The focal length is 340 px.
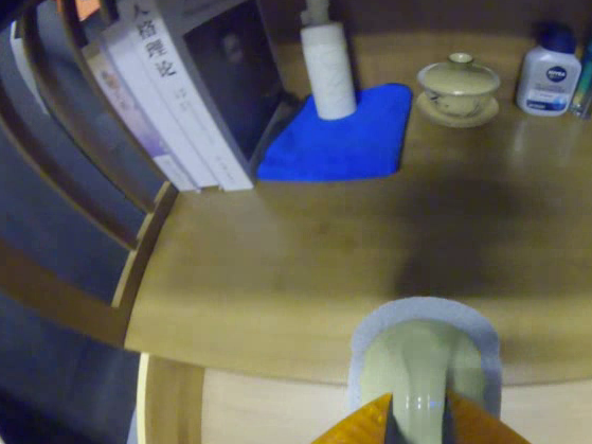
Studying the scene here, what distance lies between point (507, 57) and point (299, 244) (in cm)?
31.1

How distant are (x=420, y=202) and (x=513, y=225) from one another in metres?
0.08

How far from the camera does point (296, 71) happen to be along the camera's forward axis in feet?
1.24

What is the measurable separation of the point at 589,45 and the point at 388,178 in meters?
0.28

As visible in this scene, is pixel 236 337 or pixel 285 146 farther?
pixel 285 146

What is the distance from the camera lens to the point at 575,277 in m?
0.18

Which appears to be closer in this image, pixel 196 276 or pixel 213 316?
pixel 213 316

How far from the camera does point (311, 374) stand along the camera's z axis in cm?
21.4

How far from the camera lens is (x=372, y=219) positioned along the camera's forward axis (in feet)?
0.91

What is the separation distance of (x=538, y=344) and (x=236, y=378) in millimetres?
322

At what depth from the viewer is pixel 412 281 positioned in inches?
9.08

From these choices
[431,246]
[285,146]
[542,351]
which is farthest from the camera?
[285,146]

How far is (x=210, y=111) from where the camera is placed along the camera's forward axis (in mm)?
270

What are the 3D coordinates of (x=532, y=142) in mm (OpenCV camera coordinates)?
(228, -103, 278)

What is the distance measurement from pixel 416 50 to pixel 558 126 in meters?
0.19

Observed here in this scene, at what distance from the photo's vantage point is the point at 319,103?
360 mm

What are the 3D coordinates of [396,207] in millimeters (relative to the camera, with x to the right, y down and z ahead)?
(83, -15, 277)

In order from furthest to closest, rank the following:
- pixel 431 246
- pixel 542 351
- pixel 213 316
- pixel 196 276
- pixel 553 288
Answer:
pixel 196 276, pixel 213 316, pixel 431 246, pixel 553 288, pixel 542 351

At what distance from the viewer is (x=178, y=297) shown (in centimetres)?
29.8

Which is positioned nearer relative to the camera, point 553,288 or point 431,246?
point 553,288

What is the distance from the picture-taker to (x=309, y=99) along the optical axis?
40.1 cm

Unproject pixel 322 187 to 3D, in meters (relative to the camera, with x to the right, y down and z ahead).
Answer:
(0.024, -0.037, 0.319)

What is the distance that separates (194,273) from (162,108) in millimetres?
171
